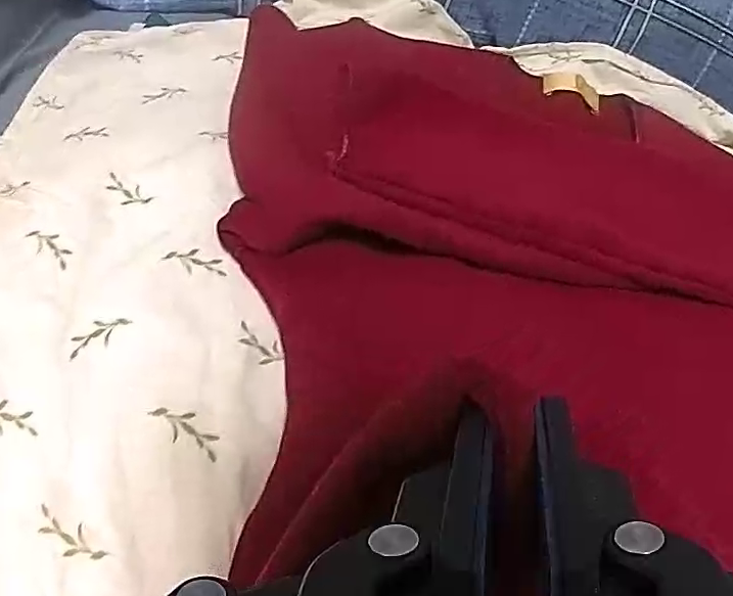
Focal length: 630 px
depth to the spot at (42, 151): 10.9 in.
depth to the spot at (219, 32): 14.0 in.
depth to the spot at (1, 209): 9.8 in.
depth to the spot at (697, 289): 9.9 in.
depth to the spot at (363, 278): 9.5 in.
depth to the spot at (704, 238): 10.6 in.
